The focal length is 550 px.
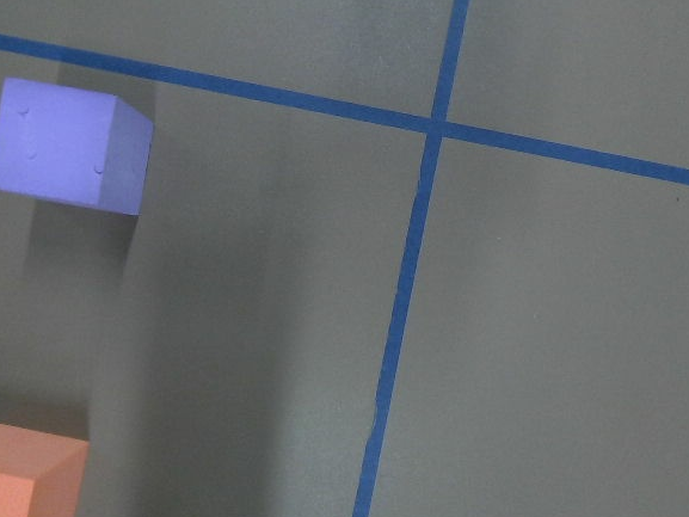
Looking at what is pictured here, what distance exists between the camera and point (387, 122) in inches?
14.16

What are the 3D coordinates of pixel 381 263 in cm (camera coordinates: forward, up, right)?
(35.9, -0.3, 2.4)

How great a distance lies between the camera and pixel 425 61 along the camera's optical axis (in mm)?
360

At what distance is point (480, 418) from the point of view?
35.9cm

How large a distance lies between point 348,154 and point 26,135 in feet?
0.603

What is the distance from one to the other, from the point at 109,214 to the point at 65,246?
0.035 metres

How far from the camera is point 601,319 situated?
36.0 cm

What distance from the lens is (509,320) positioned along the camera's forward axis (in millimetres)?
360

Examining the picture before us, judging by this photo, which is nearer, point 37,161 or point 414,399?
point 37,161

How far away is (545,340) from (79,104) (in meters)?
0.313

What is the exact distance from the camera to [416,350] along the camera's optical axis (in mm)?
359

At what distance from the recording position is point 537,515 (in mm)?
359

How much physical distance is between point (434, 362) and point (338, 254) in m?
0.094

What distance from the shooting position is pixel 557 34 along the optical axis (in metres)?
0.361

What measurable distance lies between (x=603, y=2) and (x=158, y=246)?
33.5 cm

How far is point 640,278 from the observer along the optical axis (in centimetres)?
36.0

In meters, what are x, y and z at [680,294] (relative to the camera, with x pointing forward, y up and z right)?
(0.361, -0.024, 0.222)

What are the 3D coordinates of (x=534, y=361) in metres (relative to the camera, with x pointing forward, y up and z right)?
(0.359, -0.067, 0.124)

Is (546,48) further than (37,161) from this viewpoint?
Yes

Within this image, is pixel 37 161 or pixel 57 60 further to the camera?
pixel 57 60

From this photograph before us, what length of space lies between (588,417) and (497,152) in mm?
184
